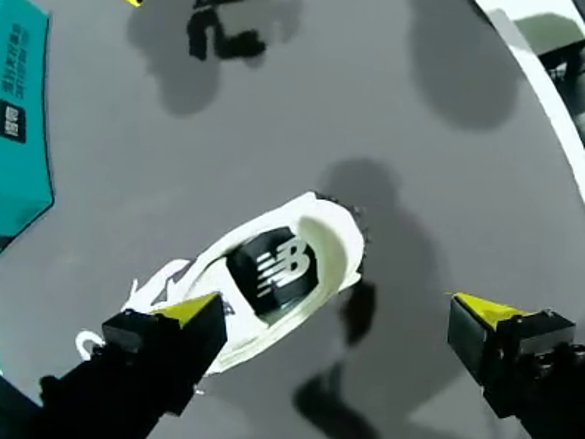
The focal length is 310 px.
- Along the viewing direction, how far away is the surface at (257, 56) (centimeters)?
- Approximately 30.1 cm
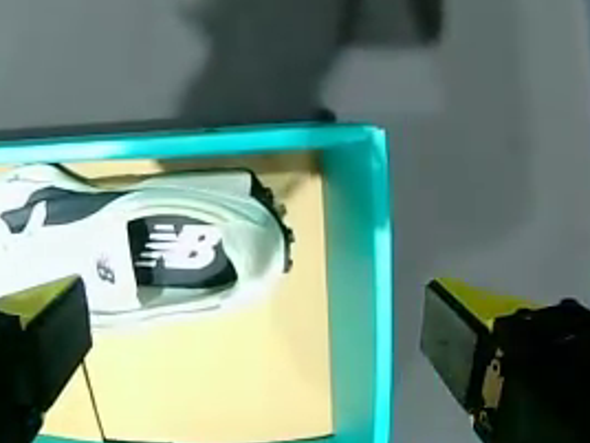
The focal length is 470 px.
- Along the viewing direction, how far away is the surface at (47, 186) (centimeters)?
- Approximately 29.3 cm
